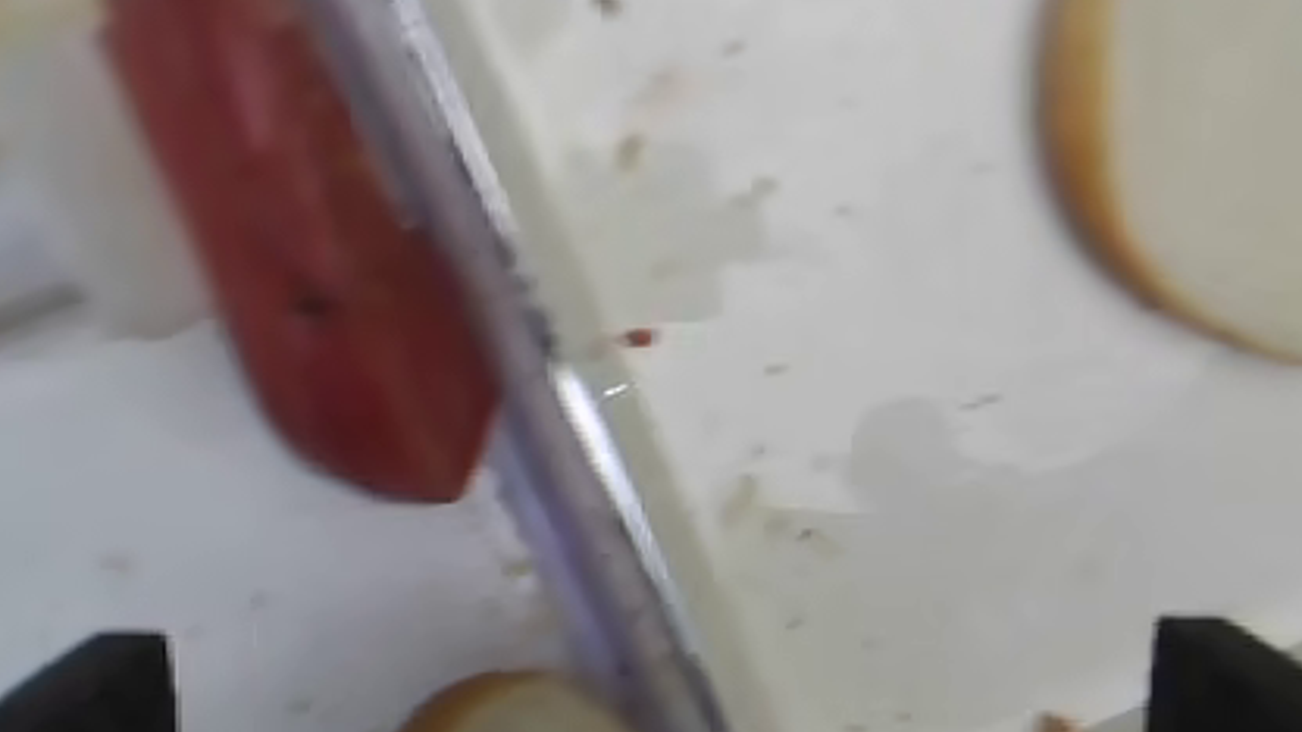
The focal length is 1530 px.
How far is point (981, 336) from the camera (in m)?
0.26
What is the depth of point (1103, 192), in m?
0.24
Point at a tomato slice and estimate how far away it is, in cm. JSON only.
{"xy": [342, 298], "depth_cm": 18.7}
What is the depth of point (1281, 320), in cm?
25.1
